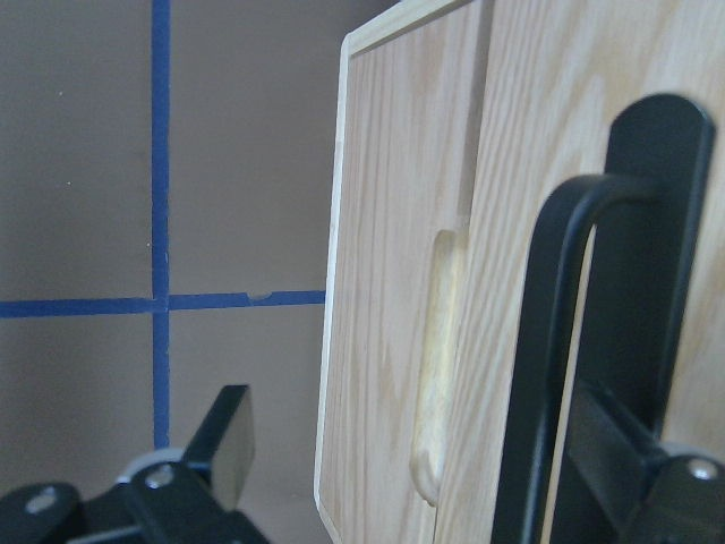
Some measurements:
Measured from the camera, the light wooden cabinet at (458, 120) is 22.1 cm away.
